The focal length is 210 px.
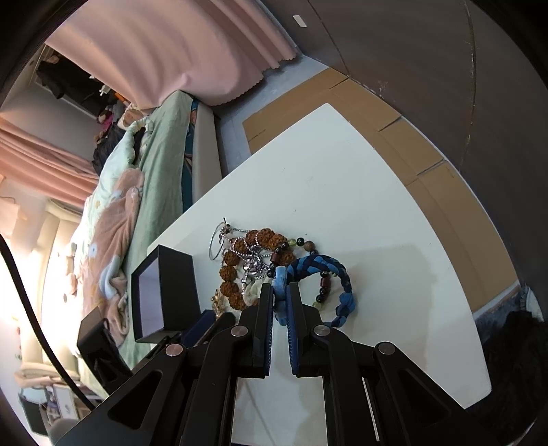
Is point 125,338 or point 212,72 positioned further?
point 212,72

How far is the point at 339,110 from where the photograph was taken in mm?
786

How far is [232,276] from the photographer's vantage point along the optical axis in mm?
220

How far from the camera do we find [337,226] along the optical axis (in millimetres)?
183

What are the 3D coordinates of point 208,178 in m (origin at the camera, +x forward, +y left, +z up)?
(0.799, 0.277, 0.231)

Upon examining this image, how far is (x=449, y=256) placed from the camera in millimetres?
427

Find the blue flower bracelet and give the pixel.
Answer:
[337,274]

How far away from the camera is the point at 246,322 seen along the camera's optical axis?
0.09 meters

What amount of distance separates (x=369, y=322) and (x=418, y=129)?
753 millimetres

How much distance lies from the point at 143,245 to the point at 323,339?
486 millimetres

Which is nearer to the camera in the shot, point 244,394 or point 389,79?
point 244,394

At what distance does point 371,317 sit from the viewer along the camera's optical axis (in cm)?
14.3

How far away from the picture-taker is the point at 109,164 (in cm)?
70.7

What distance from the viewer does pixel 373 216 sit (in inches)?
6.51

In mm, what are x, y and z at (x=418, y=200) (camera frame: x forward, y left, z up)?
(518, -415, 103)

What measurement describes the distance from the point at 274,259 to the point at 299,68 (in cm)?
145.4

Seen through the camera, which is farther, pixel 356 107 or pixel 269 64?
pixel 269 64

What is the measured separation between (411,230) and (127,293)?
0.56 m
